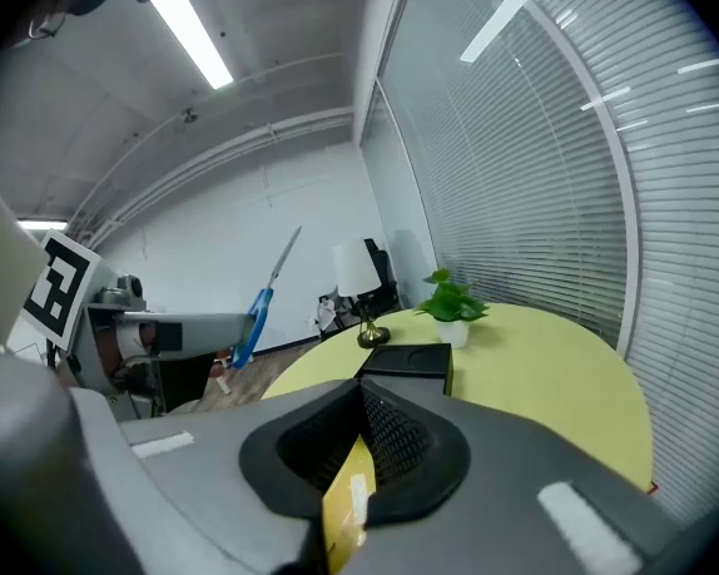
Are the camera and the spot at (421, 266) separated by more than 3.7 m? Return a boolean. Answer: false
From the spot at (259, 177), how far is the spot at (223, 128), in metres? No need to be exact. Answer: 1.0 m
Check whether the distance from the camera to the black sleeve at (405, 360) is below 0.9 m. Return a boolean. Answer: true
